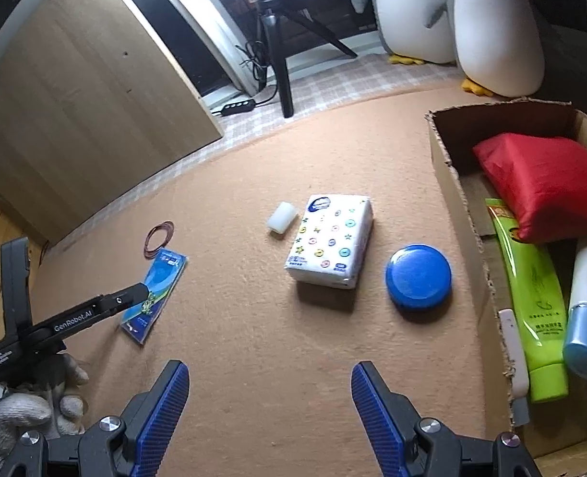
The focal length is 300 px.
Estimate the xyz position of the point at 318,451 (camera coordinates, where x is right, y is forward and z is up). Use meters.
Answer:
(0.021, 0.166, -0.145)

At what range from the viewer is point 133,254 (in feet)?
1.24

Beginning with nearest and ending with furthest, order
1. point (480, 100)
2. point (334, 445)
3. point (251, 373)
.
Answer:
1. point (334, 445)
2. point (251, 373)
3. point (480, 100)

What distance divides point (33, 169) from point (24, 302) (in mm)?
473

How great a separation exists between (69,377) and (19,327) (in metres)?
0.07

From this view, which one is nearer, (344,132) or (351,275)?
(351,275)

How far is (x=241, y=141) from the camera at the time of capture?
41.5 cm

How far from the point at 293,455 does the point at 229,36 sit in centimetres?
55.9

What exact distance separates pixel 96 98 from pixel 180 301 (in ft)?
1.22

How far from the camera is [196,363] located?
0.798 feet

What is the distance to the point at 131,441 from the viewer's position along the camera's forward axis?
57mm

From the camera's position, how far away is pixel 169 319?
0.934 feet

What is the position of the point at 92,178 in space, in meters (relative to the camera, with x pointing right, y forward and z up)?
(-0.385, 0.476, 0.134)

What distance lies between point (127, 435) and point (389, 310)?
0.618ft

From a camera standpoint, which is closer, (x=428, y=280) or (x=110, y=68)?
(x=428, y=280)

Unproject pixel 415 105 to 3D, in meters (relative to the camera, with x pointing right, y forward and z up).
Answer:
(0.149, 0.317, 0.167)

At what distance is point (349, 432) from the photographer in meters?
0.17

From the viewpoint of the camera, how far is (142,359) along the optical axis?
0.27m

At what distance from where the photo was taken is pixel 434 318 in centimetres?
18.9

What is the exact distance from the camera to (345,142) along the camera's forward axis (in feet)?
1.06

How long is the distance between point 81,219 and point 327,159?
1.821ft

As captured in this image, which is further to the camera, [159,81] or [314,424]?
[159,81]

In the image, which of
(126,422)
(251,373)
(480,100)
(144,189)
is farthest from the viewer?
(144,189)
